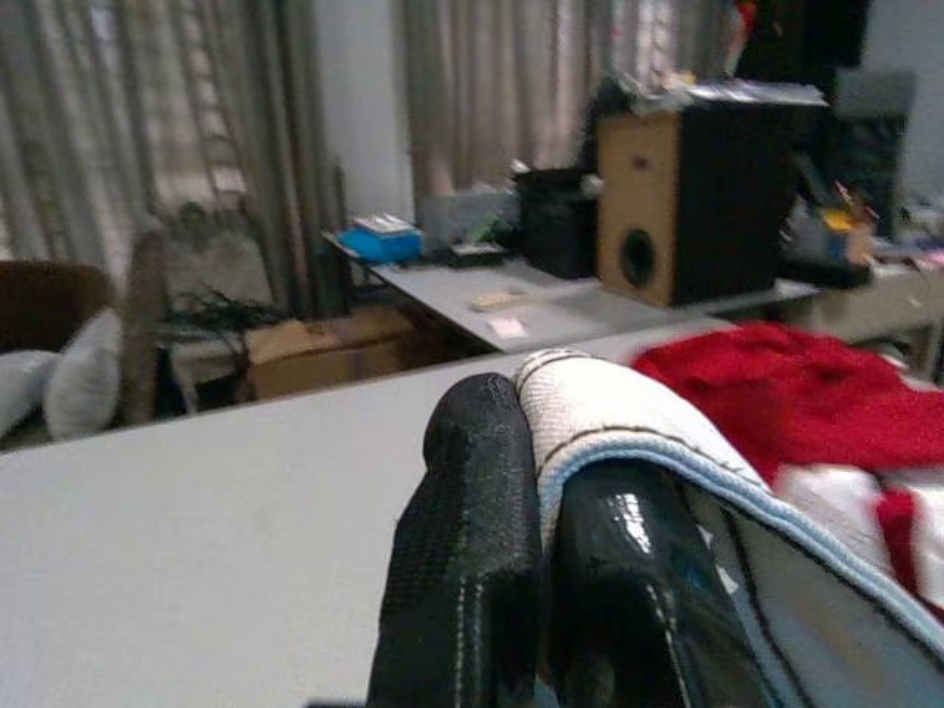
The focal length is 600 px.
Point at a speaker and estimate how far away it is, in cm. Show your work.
Pixel: (707, 201)
Edge pixels: (696, 108), (696, 301)
Span in pixels = 301 - 108 = 193 px
True span: about 29.0 cm
Distance = focal length * true span / span in pixels = 600 * 29.0 / 193 = 90.2 cm
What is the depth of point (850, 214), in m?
1.119
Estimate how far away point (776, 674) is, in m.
0.078
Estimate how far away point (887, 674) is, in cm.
7.5
